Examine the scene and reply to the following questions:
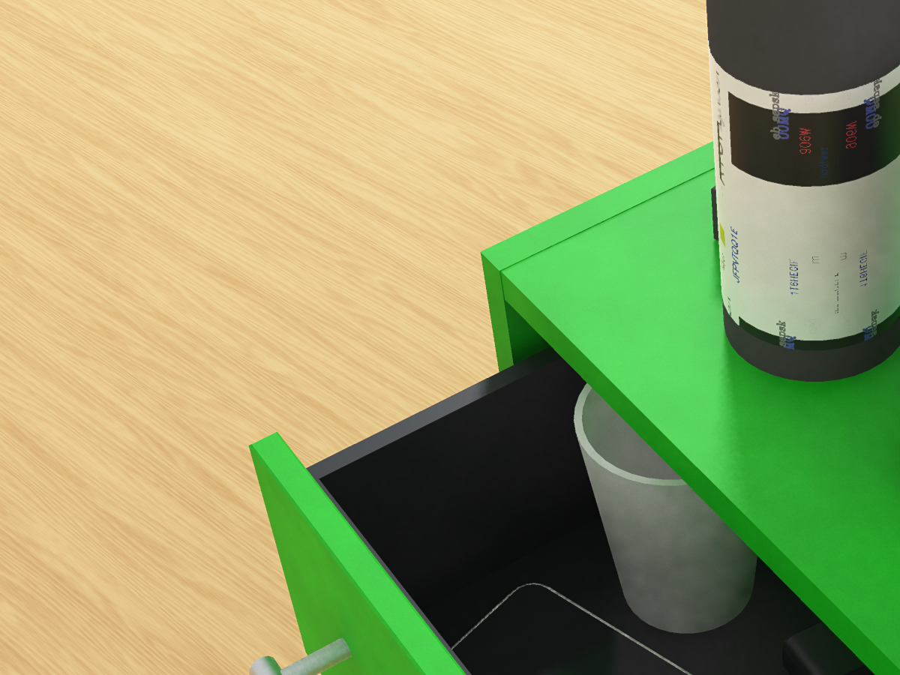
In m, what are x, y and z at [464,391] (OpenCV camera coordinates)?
(0.006, 0.021, 0.800)

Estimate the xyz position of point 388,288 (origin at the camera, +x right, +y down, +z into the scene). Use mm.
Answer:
(-37, -30, 1246)

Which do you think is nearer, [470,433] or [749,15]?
[749,15]

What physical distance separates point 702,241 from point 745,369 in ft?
0.238

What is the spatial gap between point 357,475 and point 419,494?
0.034 m

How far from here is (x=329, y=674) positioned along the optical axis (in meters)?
0.816

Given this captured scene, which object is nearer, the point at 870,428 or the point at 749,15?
the point at 749,15

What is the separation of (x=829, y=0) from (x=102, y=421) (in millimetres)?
666

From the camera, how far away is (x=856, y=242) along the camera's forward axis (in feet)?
2.238

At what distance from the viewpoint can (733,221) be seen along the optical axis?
695 mm

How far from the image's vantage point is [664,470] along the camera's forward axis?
2.743ft

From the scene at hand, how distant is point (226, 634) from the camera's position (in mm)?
1060

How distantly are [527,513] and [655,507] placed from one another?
99mm

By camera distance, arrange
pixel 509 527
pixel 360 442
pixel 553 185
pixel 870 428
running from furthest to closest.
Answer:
pixel 553 185 > pixel 509 527 > pixel 360 442 > pixel 870 428

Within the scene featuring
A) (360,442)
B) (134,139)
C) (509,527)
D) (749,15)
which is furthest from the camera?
(134,139)

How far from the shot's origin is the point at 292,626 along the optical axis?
105.8 cm

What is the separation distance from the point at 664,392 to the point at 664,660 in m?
0.130

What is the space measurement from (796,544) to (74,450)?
60.3 centimetres

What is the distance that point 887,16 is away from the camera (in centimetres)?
63.0

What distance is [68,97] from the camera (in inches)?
56.78

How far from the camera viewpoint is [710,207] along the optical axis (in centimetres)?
80.1

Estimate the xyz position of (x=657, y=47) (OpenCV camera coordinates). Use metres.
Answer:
(0.140, -0.196, 1.395)
